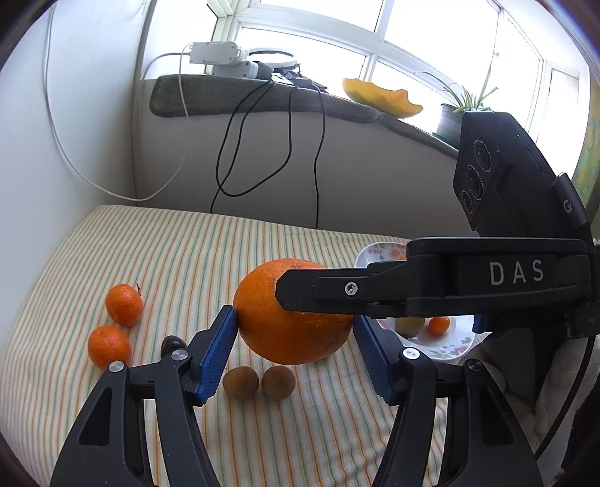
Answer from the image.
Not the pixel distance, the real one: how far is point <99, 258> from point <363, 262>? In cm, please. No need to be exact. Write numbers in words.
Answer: thirty-two centimetres
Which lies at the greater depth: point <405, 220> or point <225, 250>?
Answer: point <405, 220>
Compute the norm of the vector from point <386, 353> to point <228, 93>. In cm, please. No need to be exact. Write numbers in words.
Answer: forty-two centimetres
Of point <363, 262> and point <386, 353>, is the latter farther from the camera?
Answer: no
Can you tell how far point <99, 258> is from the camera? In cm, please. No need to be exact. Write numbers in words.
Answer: twenty centimetres
